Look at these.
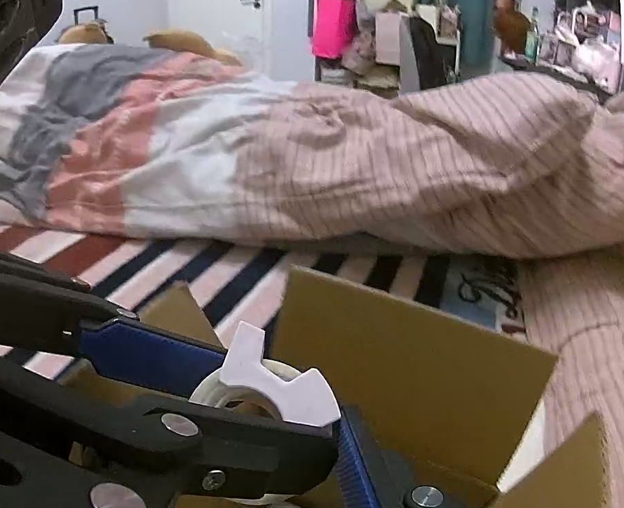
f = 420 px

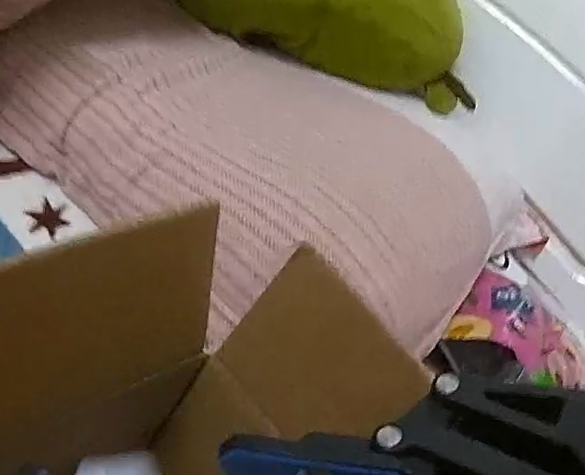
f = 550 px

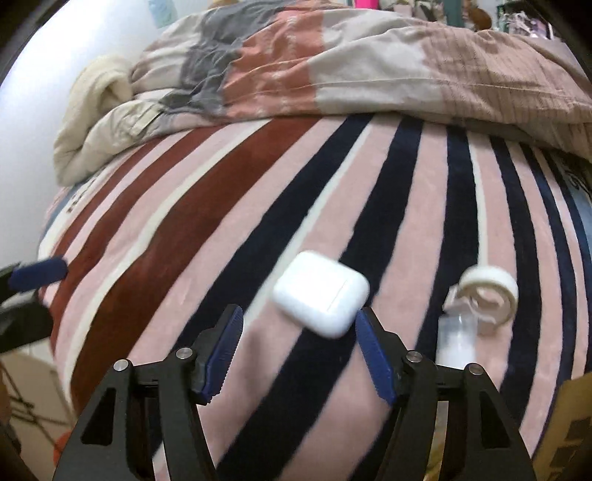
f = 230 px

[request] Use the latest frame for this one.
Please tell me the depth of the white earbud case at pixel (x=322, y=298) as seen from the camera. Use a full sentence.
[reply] The camera sees the white earbud case at pixel (x=322, y=298) at a depth of 12.2 centimeters.
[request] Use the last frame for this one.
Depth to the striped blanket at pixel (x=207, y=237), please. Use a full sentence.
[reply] The z-distance from the camera to the striped blanket at pixel (x=207, y=237) is 17.9 centimeters.
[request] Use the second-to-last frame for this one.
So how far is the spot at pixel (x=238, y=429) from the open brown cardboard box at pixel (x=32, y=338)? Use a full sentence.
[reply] Measured point to point, the spot at pixel (x=238, y=429) and the open brown cardboard box at pixel (x=32, y=338) are 10.7 centimeters apart.
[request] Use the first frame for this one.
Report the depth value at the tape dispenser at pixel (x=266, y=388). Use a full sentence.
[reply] The distance between the lens and the tape dispenser at pixel (x=266, y=388) is 10.6 centimeters.
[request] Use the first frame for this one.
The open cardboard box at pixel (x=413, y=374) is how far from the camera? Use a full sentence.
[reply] The distance from the camera to the open cardboard box at pixel (x=413, y=374) is 17.7 centimeters.
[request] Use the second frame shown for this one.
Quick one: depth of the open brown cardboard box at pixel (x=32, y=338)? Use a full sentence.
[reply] The distance from the camera to the open brown cardboard box at pixel (x=32, y=338) is 15.2 centimeters.
